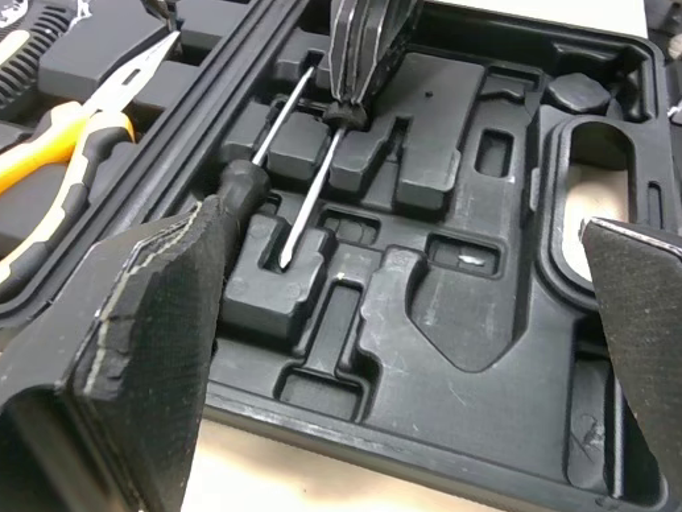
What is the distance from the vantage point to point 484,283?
188 mm

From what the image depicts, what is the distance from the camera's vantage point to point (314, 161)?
0.208m

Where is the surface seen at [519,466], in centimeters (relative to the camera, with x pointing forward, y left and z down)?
(14.2, -5.0, 5.9)

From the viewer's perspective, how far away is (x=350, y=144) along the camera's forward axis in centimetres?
21.3

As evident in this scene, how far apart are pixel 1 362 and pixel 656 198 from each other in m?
0.203

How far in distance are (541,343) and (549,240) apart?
39 mm

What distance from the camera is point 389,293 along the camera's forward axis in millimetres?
176

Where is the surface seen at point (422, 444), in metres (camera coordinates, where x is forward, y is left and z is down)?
(0.143, -0.023, 0.052)

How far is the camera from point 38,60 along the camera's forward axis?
0.242 metres

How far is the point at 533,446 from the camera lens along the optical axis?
0.476 ft

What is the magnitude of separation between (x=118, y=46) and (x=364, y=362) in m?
0.187

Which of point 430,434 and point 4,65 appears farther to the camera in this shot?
point 4,65

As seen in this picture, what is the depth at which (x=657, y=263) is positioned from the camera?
76 mm

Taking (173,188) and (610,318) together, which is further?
(173,188)

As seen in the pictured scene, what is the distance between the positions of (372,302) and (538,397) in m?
0.060

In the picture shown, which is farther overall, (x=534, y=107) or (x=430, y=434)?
(x=534, y=107)

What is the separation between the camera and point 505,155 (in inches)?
9.08

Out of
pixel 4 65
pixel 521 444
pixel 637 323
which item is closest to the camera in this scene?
pixel 637 323

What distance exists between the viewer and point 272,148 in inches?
8.30

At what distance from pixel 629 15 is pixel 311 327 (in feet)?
1.078

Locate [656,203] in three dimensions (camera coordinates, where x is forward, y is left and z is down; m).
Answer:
(0.184, -0.117, -0.019)

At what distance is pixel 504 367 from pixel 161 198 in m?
0.133

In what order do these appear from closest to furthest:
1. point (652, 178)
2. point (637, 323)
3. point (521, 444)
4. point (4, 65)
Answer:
point (637, 323)
point (521, 444)
point (652, 178)
point (4, 65)
